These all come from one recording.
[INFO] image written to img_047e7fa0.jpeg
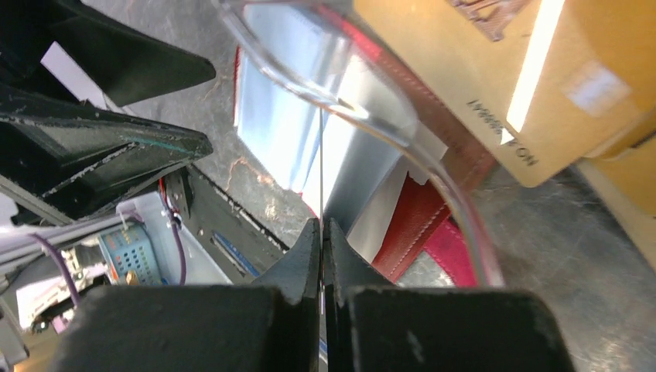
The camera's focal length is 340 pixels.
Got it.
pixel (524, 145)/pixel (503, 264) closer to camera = pixel (524, 145)
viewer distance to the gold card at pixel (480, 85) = 3.6 in
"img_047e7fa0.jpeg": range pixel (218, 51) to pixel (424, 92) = 6.9 in
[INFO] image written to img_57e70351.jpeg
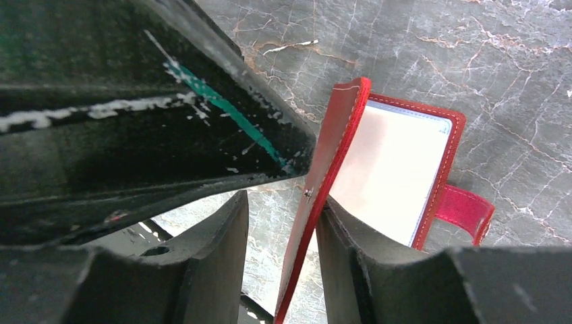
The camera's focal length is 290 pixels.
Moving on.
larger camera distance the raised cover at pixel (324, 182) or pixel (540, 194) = pixel (540, 194)
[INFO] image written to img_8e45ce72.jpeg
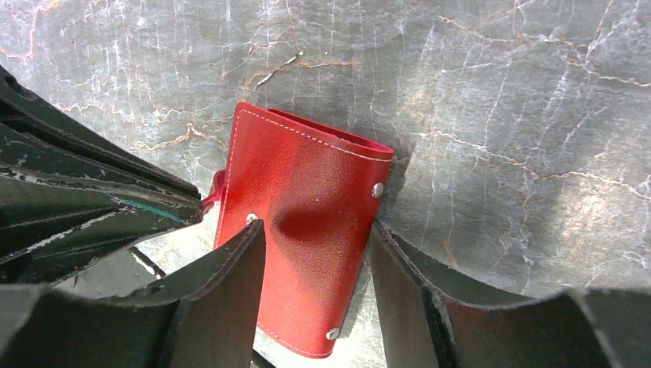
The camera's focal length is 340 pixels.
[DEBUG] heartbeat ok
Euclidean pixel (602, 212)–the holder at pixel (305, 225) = 4.1 in
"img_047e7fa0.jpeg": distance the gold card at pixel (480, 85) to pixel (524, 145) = 0.8 in
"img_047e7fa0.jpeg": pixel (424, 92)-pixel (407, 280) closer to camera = pixel (424, 92)
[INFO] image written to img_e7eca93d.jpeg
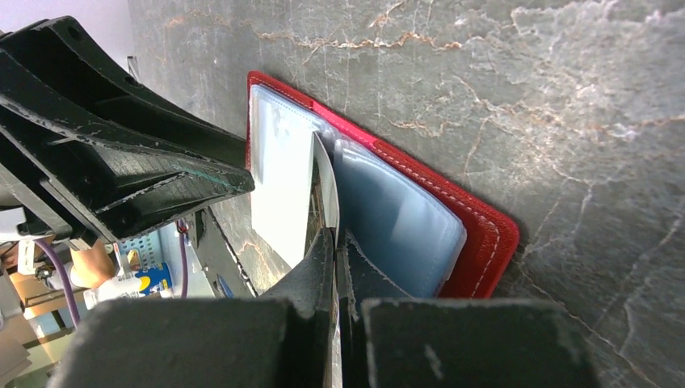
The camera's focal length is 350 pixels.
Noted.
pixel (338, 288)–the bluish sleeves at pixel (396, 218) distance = 1.6 in
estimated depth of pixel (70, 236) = 7.2 in
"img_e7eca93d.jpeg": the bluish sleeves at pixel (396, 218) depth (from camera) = 4.7 in
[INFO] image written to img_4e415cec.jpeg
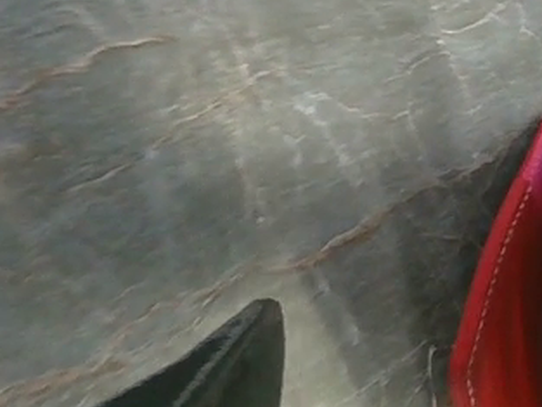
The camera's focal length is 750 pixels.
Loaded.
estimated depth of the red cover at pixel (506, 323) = 7.3 in
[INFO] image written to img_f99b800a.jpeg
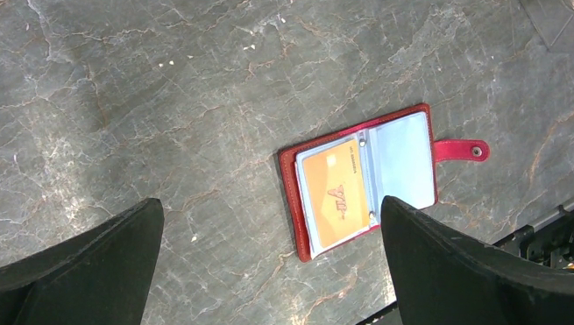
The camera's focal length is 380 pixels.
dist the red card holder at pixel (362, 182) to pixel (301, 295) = 4.6 in
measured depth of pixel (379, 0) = 12.4 in
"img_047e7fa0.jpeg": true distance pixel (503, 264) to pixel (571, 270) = 0.8 in
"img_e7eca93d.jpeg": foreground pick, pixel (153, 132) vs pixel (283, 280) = pixel (283, 280)
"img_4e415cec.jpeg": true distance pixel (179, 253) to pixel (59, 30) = 1.9 in
